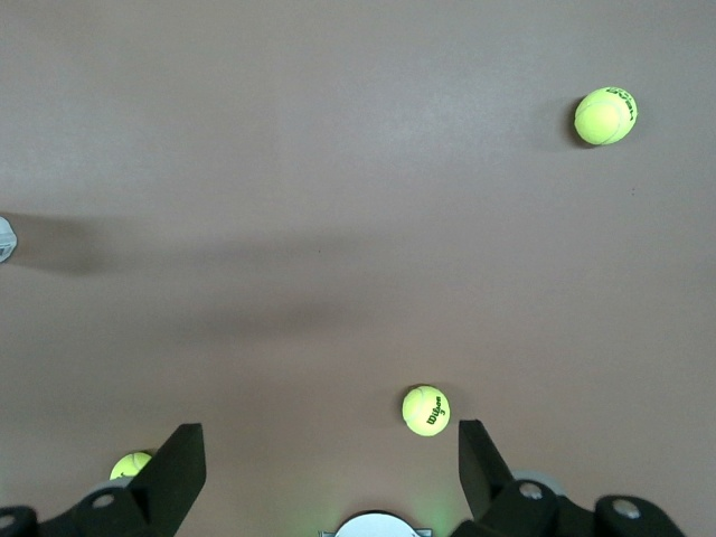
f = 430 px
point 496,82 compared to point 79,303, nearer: Point 496,82.
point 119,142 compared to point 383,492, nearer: Point 119,142.
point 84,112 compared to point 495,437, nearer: Point 84,112.
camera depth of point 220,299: 62.9 cm.
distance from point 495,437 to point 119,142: 69.3 cm.
